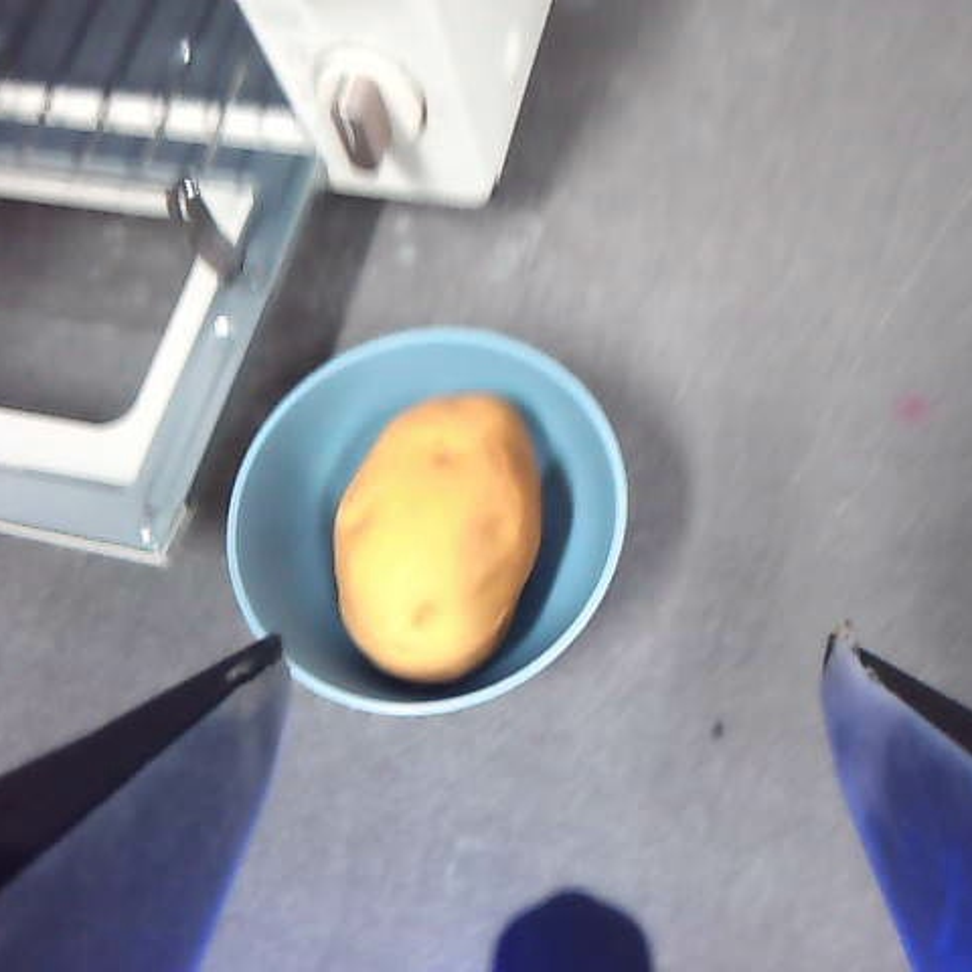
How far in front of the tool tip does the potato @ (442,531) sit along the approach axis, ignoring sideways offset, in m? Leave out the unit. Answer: 0.129
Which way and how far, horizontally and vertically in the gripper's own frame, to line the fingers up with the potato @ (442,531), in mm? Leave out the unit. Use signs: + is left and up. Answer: (+33, -37)
